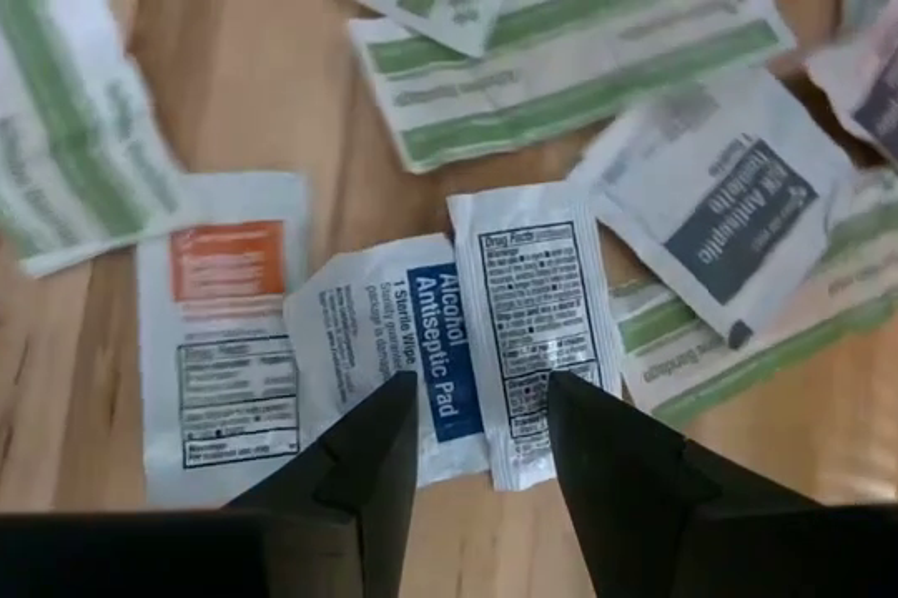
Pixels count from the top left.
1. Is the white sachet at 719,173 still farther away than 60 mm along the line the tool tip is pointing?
No
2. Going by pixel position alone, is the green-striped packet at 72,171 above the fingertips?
Yes.
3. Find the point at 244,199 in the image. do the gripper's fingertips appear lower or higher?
In the image, the gripper's fingertips appear lower than the point at 244,199.
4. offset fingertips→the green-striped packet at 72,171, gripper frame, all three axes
Estimate: 79 mm to the left, 43 mm up and 6 mm forward.
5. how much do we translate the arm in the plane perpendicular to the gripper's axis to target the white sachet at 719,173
Go 53 mm to the right and 39 mm up.
